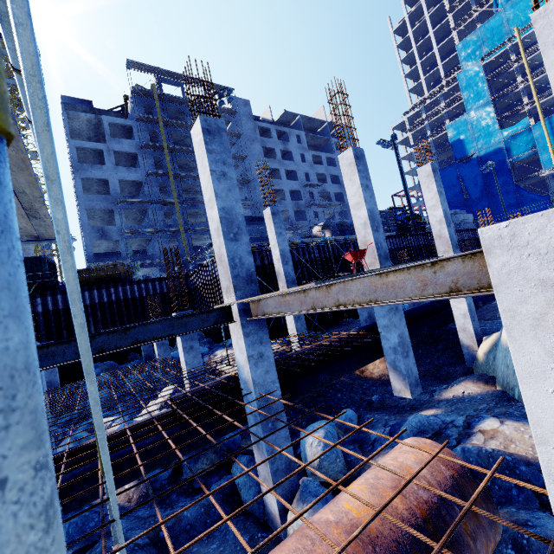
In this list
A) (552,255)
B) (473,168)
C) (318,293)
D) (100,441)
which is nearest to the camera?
(552,255)

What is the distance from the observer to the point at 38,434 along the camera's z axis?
1.06 feet

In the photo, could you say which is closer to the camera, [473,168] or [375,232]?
[375,232]

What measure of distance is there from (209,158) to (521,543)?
25.5 feet

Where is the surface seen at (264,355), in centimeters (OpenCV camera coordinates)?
(-27, 165, 585)

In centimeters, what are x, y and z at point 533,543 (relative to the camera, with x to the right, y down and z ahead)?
(312, 324, 337)

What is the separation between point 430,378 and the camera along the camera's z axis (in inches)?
474

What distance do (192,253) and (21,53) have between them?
4051 cm

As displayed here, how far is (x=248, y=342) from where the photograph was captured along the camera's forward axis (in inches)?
225

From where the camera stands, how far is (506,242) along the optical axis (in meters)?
1.98

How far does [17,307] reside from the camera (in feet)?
1.08

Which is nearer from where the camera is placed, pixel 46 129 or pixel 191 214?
pixel 46 129

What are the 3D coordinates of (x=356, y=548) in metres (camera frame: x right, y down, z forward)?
(0.69, 2.37, 2.42)

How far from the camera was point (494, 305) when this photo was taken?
2136 centimetres

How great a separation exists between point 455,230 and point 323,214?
26.5 m

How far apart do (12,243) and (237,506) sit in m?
8.13

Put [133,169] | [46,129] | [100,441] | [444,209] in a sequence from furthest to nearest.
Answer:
[133,169] → [444,209] → [100,441] → [46,129]

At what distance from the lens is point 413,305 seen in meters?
18.3

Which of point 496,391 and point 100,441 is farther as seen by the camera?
point 496,391

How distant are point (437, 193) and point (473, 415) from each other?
8637 mm

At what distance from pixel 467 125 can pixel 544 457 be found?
7060 centimetres

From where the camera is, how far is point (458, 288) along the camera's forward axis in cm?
255

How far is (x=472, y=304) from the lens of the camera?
11.5m
